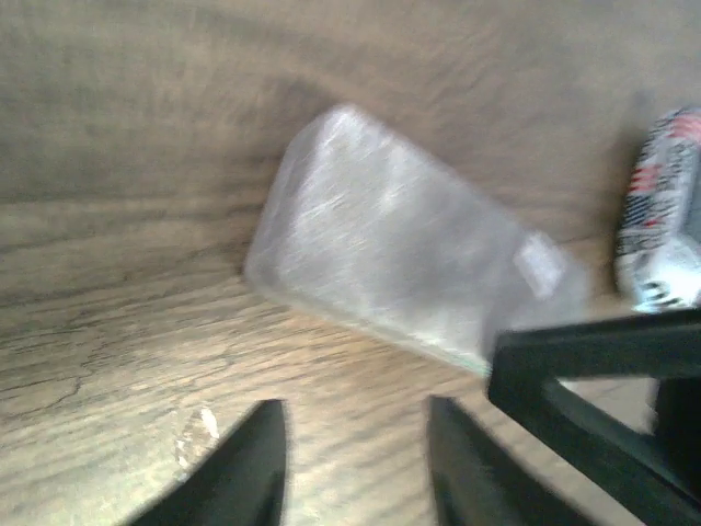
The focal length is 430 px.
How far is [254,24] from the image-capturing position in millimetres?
162

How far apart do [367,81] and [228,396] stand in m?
0.143

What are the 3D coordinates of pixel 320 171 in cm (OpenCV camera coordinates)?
(-1.1, -3.0, 13.5)

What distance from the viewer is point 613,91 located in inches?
12.39

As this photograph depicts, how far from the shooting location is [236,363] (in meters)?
0.151

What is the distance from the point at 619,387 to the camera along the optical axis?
29.5cm

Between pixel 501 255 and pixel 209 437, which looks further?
pixel 501 255

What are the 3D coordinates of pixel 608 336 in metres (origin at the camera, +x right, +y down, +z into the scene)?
(0.059, 0.016, 0.099)

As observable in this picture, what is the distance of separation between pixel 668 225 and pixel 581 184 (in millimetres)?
59

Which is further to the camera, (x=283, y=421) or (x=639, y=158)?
(x=639, y=158)

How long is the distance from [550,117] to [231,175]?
210 millimetres

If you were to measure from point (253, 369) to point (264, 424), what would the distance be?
0.080m

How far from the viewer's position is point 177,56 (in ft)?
0.480

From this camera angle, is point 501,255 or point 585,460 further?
point 501,255

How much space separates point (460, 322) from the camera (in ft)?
0.540

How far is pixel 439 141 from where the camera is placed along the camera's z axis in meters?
0.213

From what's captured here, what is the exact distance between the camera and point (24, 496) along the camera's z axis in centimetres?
11.7
